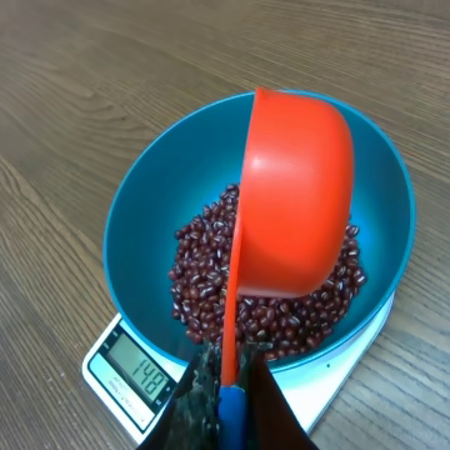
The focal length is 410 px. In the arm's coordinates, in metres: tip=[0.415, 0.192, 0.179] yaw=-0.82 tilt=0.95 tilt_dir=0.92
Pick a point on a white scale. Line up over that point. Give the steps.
White scale: at (133, 376)
Going straight down, the gripper lands at: (306, 418)
Gap right in the picture ~ -0.116 m
Gap up in the picture ~ 0.026 m
Picture right, in the arm's axes = (cos(yaw), sin(yaw)) = (cos(-0.82), sin(-0.82)) = (0.682, -0.731)
Picture up, in the arm's axes = (-sin(yaw), cos(yaw)) = (0.731, 0.682)
Move = gap right * picture right + gap up * picture up = -0.116 * (0.682, -0.731) + 0.026 * (0.731, 0.682) = (-0.060, 0.103) m
Goal = tip + move = (0.415, 0.192) + (-0.060, 0.103) = (0.355, 0.295) m
Length of the move = sqrt((-0.060)**2 + 0.103**2) = 0.119 m
Lined up already (within 0.02 m)? 0.119 >= 0.02, so no
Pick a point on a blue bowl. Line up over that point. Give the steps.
Blue bowl: at (188, 164)
Going straight down, the gripper lands at: (306, 418)
Gap right in the picture ~ -0.062 m
Gap up in the picture ~ 0.151 m
Picture right, in the arm's axes = (cos(yaw), sin(yaw)) = (cos(-0.82), sin(-0.82)) = (0.682, -0.731)
Picture up, in the arm's axes = (-sin(yaw), cos(yaw)) = (0.731, 0.682)
Move = gap right * picture right + gap up * picture up = -0.062 * (0.682, -0.731) + 0.151 * (0.731, 0.682) = (0.068, 0.148) m
Goal = tip + move = (0.415, 0.192) + (0.068, 0.148) = (0.483, 0.340) m
Length of the move = sqrt(0.068**2 + 0.148**2) = 0.163 m
Lined up already (within 0.02 m)? 0.163 >= 0.02, so no
